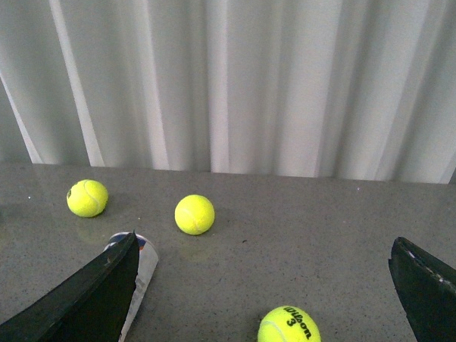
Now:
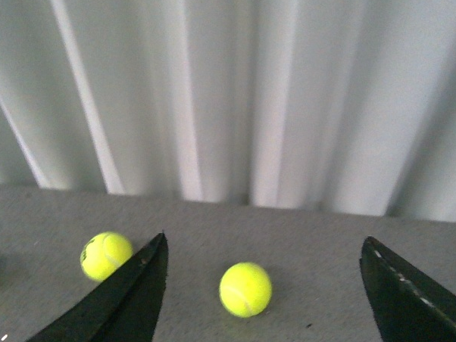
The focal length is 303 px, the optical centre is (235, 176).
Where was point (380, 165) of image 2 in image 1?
[306, 131]
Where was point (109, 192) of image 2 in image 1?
[91, 164]
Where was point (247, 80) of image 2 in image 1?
[200, 66]
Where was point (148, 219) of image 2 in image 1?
[123, 181]
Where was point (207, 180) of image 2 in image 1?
[172, 149]
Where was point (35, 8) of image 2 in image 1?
[37, 11]
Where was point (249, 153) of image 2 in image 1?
[206, 127]
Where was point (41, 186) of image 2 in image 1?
[33, 161]
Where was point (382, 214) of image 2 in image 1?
[316, 176]
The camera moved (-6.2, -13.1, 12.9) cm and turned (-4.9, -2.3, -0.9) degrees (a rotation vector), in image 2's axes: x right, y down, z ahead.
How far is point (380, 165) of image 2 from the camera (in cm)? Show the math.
In image 1: (306, 131)
Lens distortion: small
With the camera's turn undone = (306, 131) rotated by (4.9, 2.3, 0.9) degrees = (321, 105)
Disparity in y = 105 - 165 = -60 px
Pixels from centre = 105 - 176 = -71 px
Depth = (focal length × move down - pixels from centre × move ahead) / disparity = (303 × (-13.1) - (-71) × 12.9) / (-60) = (-3969.3 - (-915.9)) / (-60) = -3053.4 / (-60) = 50.9 cm
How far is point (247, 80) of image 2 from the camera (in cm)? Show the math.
In image 1: (200, 66)
Lens distortion: small
With the camera's turn undone = (200, 66) rotated by (4.9, 2.3, 0.9) degrees = (213, 36)
Disparity in y = 36 - 80 = -44 px
Pixels from centre = 36 - 176 = -140 px
Depth = (focal length × move down - pixels from centre × move ahead) / disparity = (303 × (-13.1) - (-140) × 12.9) / (-44) = (-3969.3 - (-1806)) / (-44) = -2163.3 / (-44) = 49.2 cm
